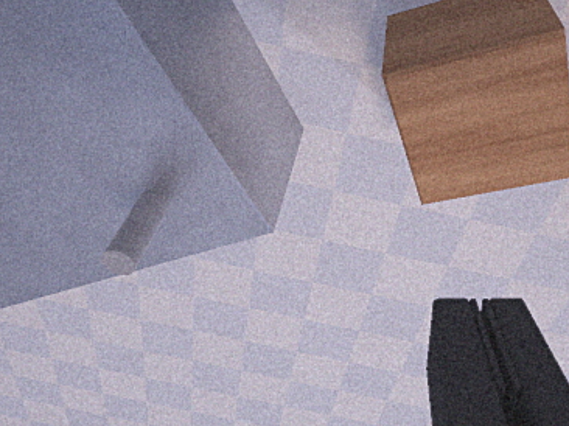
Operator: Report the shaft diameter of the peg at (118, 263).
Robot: Approx. 0.9 cm
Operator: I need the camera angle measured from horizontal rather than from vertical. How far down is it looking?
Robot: Approx. 48°
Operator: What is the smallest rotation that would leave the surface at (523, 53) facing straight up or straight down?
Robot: Approx. 1°
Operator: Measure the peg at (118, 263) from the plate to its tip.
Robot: Approx. 2.6 cm
